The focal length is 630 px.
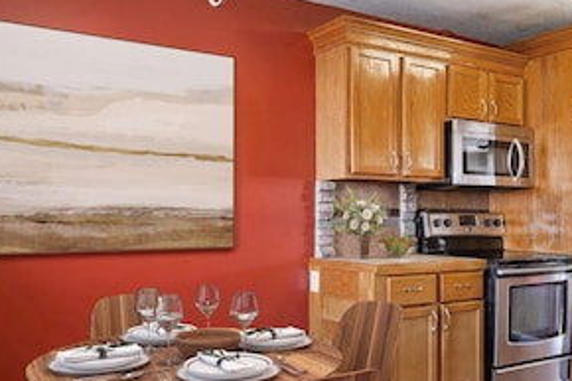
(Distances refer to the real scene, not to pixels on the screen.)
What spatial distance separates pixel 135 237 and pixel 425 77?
6.81 feet

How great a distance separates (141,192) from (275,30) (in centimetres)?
130

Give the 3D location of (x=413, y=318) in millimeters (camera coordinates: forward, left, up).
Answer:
(3502, -718, -724)

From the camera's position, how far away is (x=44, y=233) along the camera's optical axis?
306 cm

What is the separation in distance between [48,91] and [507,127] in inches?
117

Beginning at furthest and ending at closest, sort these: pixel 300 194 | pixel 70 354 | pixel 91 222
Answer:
pixel 300 194 > pixel 91 222 > pixel 70 354

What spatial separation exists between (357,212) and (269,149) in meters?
0.66

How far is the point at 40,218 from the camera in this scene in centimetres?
305

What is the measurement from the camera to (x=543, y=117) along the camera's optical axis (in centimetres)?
445

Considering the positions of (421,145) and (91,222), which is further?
(421,145)

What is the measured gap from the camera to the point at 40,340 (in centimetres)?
306

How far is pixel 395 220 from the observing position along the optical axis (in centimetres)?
423

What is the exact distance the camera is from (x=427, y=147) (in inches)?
159

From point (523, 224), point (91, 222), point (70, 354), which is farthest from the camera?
point (523, 224)

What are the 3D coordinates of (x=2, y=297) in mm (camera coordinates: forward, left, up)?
(2986, 1329, -505)

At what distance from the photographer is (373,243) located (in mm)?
4105

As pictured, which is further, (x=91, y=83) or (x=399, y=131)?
(x=399, y=131)

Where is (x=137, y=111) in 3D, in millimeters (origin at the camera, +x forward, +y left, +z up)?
(3317, 771, 406)

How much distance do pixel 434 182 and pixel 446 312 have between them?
3.03ft

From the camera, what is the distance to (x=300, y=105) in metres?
3.91

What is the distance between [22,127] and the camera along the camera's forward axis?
9.95 ft

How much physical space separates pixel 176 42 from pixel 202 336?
6.05ft
